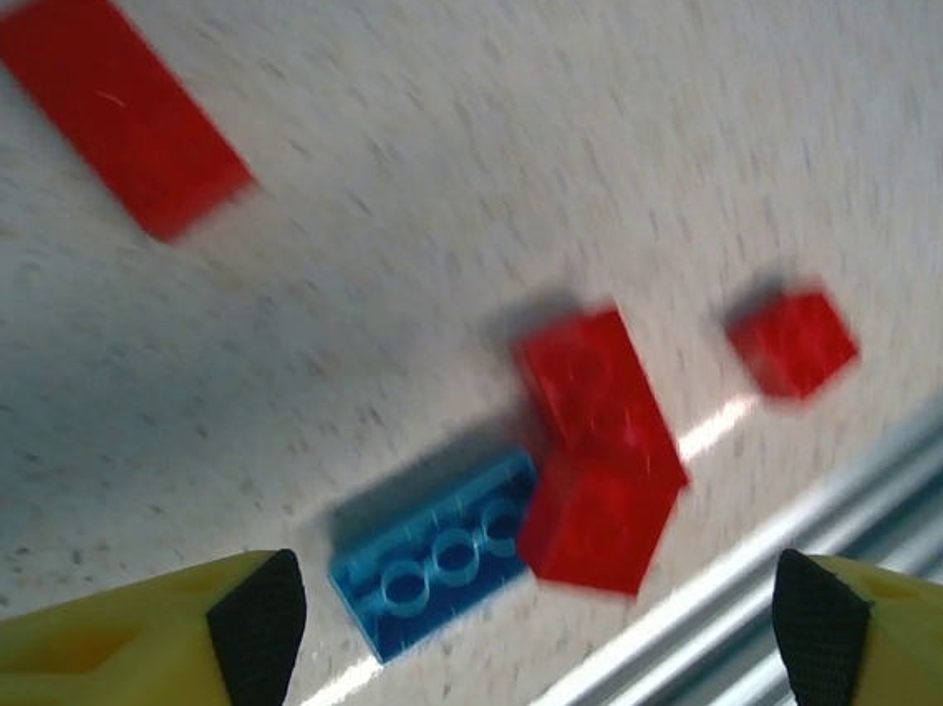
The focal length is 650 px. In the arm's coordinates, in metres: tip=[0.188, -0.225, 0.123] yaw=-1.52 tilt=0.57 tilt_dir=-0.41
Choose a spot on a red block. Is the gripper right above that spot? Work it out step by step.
Red block: at (72, 50)
Spot straight below the gripper: (440, 470)
Offset right in the picture ≈ -0.096 m
Offset up in the picture ≈ 0.111 m
Picture right, in the arm's axes = (cos(yaw), sin(yaw)) = (cos(-1.52), sin(-1.52)) = (0.051, -0.999)
Picture up, in the arm's axes = (-sin(yaw), cos(yaw)) = (0.999, 0.051)
Move = offset right * picture right + offset up * picture up = -0.096 * (0.051, -0.999) + 0.111 * (0.999, 0.051) = (0.106, 0.102) m
Goal = tip + move = (0.188, -0.225) + (0.106, 0.102) = (0.294, -0.123) m
Distance to move = sqrt(0.106^2 + 0.102^2) = 0.147 m
Lined up (within 0.02 m)? 0.147 >= 0.02, so no
